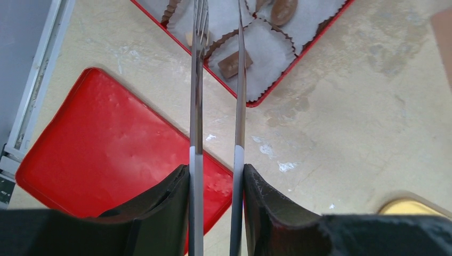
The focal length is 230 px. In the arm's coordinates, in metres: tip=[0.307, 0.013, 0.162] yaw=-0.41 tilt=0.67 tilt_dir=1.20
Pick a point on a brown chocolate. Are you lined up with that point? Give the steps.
Brown chocolate: at (284, 12)
Going straight down, the gripper lands at: (226, 131)
Gap right in the picture ≈ 0.064 m
Gap up in the picture ≈ 0.135 m
Picture right, in the arm's axes = (cos(yaw), sin(yaw)) = (cos(-0.41), sin(-0.41)) = (0.917, -0.399)
Picture up, in the arm's axes = (-sin(yaw), cos(yaw)) = (0.399, 0.917)
Move = gap right * picture right + gap up * picture up = 0.064 * (0.917, -0.399) + 0.135 * (0.399, 0.917) = (0.113, 0.098) m
Goal = tip + move = (0.307, 0.013) + (0.113, 0.098) = (0.420, 0.111) m
Length of the move = sqrt(0.113^2 + 0.098^2) = 0.150 m
Lined up (within 0.02 m)? 0.150 >= 0.02, so no
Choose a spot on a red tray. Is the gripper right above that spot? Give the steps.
Red tray: at (109, 149)
Going straight down, the gripper lands at: (226, 131)
Gap right in the picture ≈ -0.156 m
Gap up in the picture ≈ -0.025 m
Picture right, in the arm's axes = (cos(yaw), sin(yaw)) = (cos(-0.41), sin(-0.41)) = (0.917, -0.399)
Picture up, in the arm's axes = (-sin(yaw), cos(yaw)) = (0.399, 0.917)
Move = gap right * picture right + gap up * picture up = -0.156 * (0.917, -0.399) + (-0.025) * (0.399, 0.917) = (-0.153, 0.039) m
Goal = tip + move = (0.307, 0.013) + (-0.153, 0.039) = (0.154, 0.052) m
Length of the move = sqrt((-0.153)^2 + 0.039^2) = 0.158 m
Lined up (within 0.02 m)? 0.158 >= 0.02, so no
